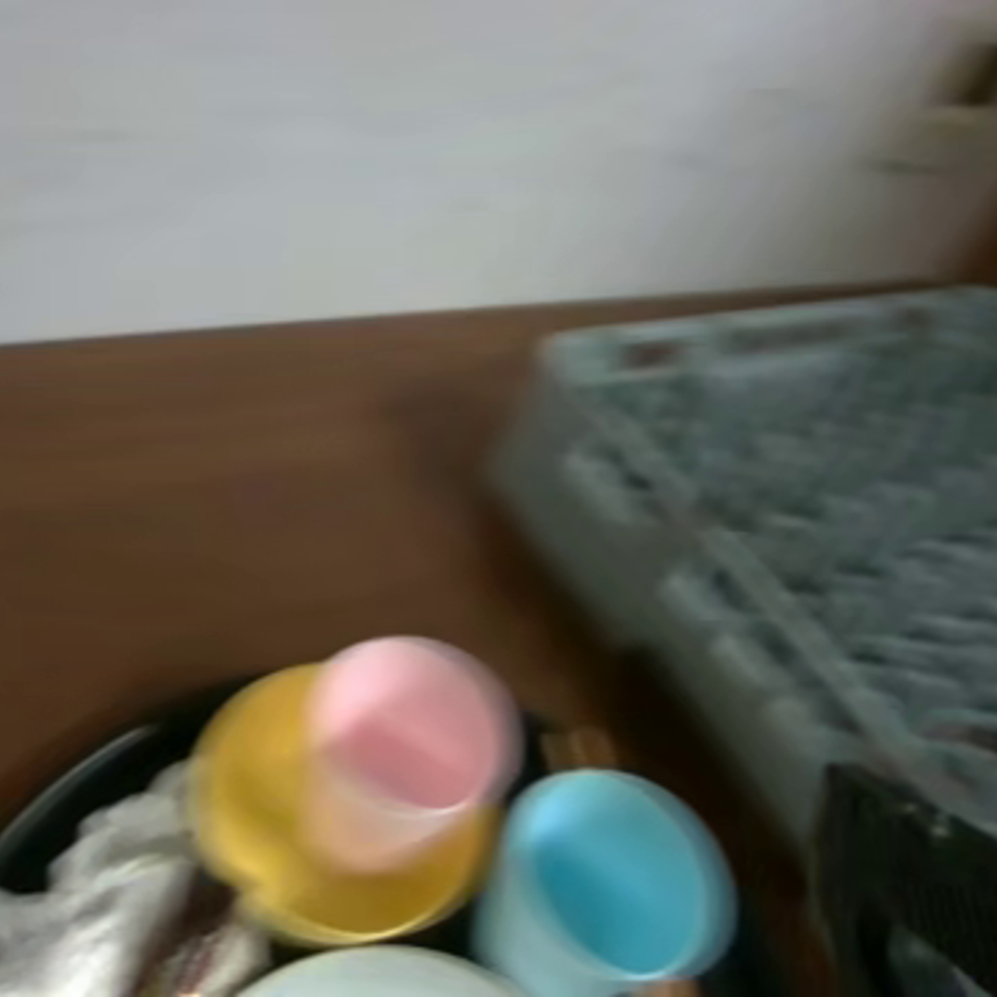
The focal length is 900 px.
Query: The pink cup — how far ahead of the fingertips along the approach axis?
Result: 215 millimeters
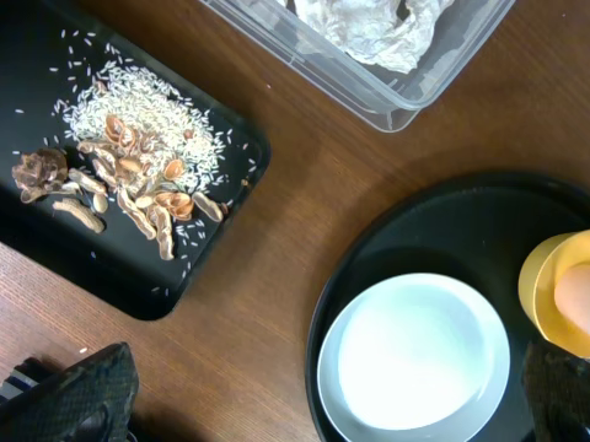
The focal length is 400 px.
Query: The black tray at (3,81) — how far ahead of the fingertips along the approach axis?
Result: 274 millimeters
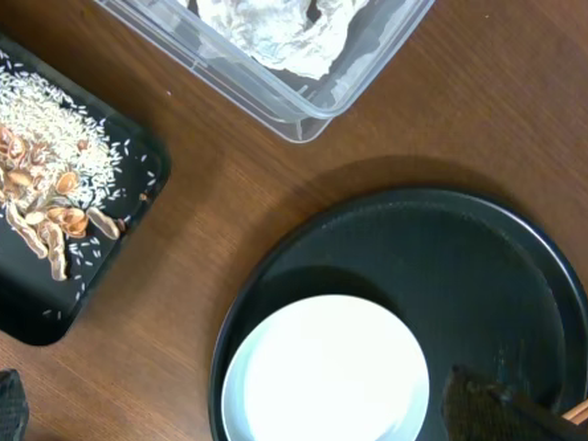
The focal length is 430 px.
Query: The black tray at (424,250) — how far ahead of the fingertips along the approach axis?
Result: 276 millimeters
